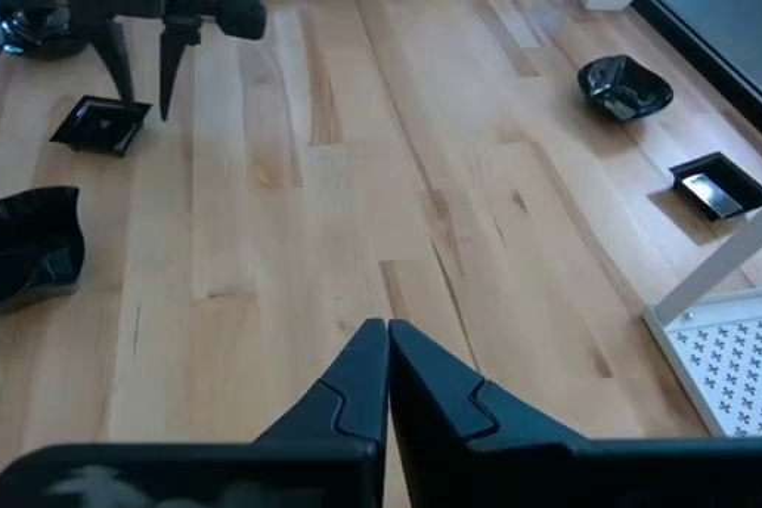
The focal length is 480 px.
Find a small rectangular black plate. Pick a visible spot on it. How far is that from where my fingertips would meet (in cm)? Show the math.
Where the fingertips would meet: at (398, 345), depth ≈ 10.9 cm
Small rectangular black plate: at (99, 127), depth ≈ 40.4 cm
Ahead = object depth − fingertip depth = 40.4 − 10.9 = 29.5 cm
Right of the fingertips ≈ -22.4 cm
Down from the fingertips ≈ -13.3 cm
Straight-line distance = √(ahead² + right² + down²) = √(29.5² + (-22.4)² + (-13.3)²) = 39.4 cm
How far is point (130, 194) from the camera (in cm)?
37.4
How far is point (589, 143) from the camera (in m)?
0.439
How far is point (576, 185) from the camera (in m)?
0.405
